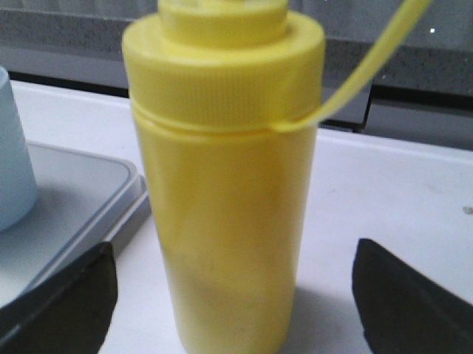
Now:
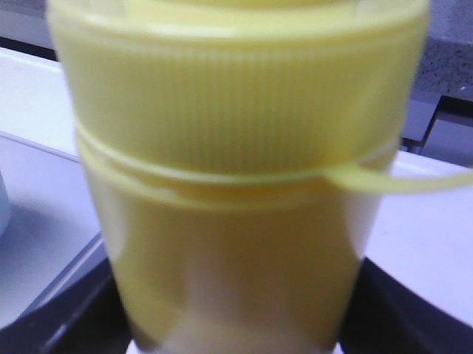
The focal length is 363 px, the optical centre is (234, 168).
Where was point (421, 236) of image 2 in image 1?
[361, 192]
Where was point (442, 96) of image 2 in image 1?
[372, 86]
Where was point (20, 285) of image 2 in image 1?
[51, 238]
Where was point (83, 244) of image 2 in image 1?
[96, 209]
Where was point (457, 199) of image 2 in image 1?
[391, 164]
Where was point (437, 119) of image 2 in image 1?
[373, 104]
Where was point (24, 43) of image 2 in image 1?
[16, 71]
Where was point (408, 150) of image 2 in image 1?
[353, 131]
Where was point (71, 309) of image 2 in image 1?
on the gripper
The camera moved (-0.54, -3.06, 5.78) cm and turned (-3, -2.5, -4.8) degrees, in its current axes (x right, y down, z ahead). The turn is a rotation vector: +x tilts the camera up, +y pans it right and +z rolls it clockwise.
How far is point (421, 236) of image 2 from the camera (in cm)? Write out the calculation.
Same point in image 1: (361, 192)
Lens distortion: small
Without the rotation = (361, 192) rotated by (3, 2.5, 4.8) degrees = (377, 185)
Shift in y = 185 − 236 = -51 px
Pixels from centre = 185 − 168 = 17 px
Depth = (focal length × move down − pixels from centre × move ahead) ÷ shift = (363 × (-3.06) − 17 × 5.78) ÷ (-51) = (-1110.78 − 98.26) ÷ (-51) = -1209.04 ÷ (-51) = 23.7 cm
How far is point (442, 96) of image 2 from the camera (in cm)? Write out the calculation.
Same point in image 1: (372, 86)
Lens distortion: small
Without the rotation = (372, 86) rotated by (3, 2.5, 4.8) degrees = (400, 77)
Shift in x = 400 − 442 = -42 px
Pixels from centre = 400 − 234 = 166 px
Depth = (focal length × move right − pixels from centre × move ahead) ÷ shift = (363 × (-0.54) − 166 × 5.78) ÷ (-42) = (-196.02 − 959.48) ÷ (-42) = -1155.5 ÷ (-42) = 27.5 cm
